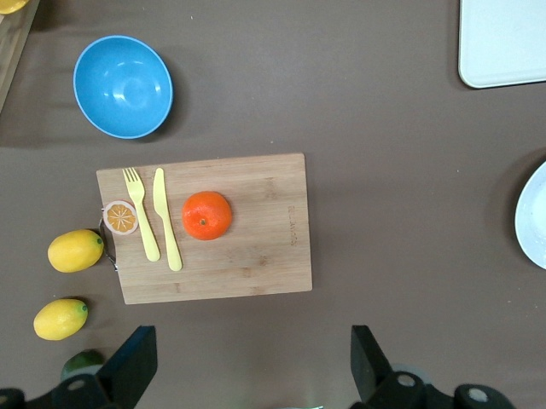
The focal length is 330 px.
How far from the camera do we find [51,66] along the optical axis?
1.623 feet

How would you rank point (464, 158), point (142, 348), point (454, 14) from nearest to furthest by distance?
point (142, 348), point (454, 14), point (464, 158)

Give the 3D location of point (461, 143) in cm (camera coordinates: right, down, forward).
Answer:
(29.9, -10.4, 52.7)

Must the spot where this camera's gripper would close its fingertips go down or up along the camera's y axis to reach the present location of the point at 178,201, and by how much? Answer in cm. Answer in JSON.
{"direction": "up", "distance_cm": 7.3}

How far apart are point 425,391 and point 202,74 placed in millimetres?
500

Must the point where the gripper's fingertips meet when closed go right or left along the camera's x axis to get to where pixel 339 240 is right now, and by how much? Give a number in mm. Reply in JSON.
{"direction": "right", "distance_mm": 118}

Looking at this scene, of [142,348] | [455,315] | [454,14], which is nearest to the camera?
[142,348]

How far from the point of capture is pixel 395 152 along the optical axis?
1.737 ft

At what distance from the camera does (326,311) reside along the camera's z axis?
597 mm

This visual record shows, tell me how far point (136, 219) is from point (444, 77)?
531 mm

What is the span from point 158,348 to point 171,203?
28.5 centimetres

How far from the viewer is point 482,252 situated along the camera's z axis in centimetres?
57.3

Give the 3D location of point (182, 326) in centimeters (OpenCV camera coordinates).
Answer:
(-17.1, 21.7, 60.2)

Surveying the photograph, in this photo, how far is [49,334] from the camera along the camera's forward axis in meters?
0.54

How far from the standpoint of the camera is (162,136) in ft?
1.71

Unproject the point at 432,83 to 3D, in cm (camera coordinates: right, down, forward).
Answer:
(24.0, -19.2, 50.4)

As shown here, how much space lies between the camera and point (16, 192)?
0.54 metres

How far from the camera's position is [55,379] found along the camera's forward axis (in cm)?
62.9

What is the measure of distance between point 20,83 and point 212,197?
13.46 inches

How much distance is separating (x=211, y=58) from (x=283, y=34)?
0.372ft

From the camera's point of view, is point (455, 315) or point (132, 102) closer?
point (132, 102)

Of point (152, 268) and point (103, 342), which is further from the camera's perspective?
point (103, 342)

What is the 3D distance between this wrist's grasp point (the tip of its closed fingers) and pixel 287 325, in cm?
46.5

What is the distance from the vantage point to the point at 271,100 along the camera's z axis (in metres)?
0.51

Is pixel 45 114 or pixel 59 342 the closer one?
pixel 45 114

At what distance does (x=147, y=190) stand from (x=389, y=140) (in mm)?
395

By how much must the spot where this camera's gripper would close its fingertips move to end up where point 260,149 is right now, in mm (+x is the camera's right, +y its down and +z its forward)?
(-14, -155, 362)
